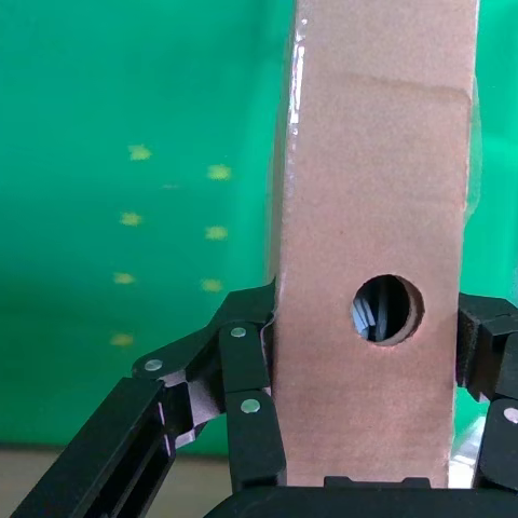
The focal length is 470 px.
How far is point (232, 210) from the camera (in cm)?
43.9
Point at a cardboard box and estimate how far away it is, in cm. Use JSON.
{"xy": [371, 153], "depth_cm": 12.5}
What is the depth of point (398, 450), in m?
0.129
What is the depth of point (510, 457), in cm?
8.0
